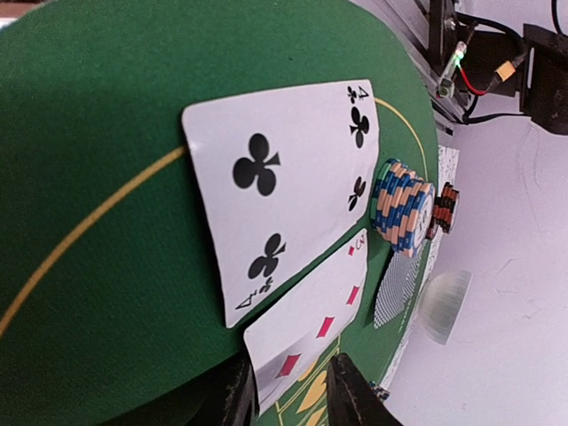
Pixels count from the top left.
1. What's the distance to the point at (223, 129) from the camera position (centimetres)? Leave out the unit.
6.2
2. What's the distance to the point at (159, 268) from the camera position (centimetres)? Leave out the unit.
6.0
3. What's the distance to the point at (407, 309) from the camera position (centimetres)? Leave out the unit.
32.9
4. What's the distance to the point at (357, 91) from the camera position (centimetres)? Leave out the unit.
10.2
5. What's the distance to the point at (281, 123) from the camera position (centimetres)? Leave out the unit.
7.5
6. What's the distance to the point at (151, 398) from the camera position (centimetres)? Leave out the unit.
6.5
